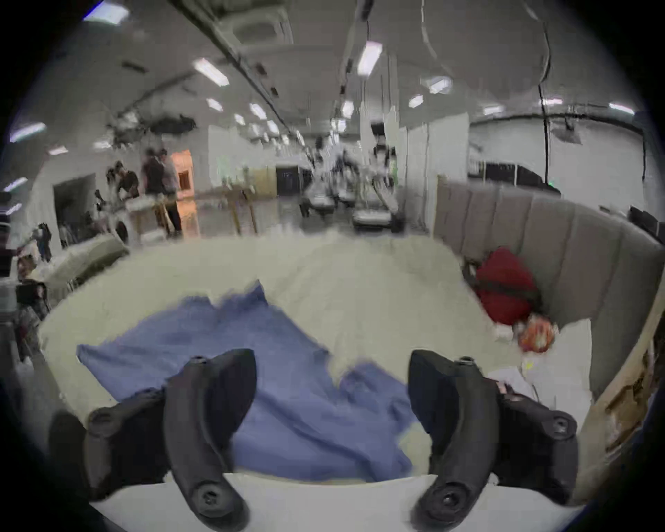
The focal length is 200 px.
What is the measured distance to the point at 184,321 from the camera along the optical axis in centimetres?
39.8

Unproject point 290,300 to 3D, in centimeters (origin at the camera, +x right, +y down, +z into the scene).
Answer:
(-11.6, 9.2, 52.1)

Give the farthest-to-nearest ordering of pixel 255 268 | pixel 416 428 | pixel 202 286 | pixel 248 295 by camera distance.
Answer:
pixel 255 268 → pixel 202 286 → pixel 248 295 → pixel 416 428

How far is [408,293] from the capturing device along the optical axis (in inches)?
21.64

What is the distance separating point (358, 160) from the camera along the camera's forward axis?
2096 mm

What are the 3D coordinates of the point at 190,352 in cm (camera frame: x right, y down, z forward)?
(-29.8, 18.0, 31.6)

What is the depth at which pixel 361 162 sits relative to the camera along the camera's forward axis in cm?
210.1

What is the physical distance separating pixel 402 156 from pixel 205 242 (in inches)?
161.83

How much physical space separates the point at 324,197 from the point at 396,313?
3747mm

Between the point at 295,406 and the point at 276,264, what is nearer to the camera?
the point at 295,406

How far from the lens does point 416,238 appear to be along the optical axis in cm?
103.5

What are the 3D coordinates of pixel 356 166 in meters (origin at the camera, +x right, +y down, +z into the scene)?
(0.287, -1.184, 2.121)

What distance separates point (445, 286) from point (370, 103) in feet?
20.286

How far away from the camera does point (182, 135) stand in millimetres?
4654

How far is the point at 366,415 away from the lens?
239 mm

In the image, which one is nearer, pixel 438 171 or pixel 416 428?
pixel 416 428

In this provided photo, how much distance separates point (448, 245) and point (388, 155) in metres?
1.735

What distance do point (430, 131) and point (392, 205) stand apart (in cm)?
156.6

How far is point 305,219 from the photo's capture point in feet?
12.467

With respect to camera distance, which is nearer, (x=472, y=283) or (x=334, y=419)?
(x=334, y=419)

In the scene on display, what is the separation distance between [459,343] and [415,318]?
0.127 m

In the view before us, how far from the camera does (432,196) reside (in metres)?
2.717

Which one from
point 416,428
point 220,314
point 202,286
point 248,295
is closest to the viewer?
point 416,428
